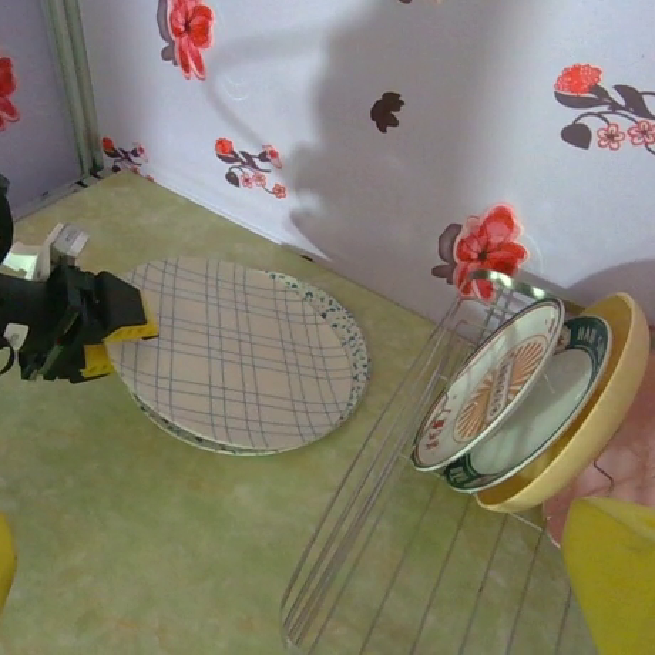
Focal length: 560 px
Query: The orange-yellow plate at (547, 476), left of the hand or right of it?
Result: I'm going with right.
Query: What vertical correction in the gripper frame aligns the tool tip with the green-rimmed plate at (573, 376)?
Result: The up/down offset of the green-rimmed plate at (573, 376) from the tool axis, in the gripper's own frame, is 150 mm down.
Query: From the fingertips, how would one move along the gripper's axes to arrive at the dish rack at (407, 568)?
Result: Travel 104 mm to the right, 303 mm down and 251 mm forward.
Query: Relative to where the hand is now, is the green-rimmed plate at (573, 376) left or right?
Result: From what I can see, right.
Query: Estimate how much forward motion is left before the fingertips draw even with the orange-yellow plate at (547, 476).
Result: 211 mm ahead.
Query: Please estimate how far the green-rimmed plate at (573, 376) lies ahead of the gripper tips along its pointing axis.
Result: Approximately 298 mm.
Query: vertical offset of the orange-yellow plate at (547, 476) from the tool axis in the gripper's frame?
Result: The up/down offset of the orange-yellow plate at (547, 476) from the tool axis, in the gripper frame, is 173 mm down.
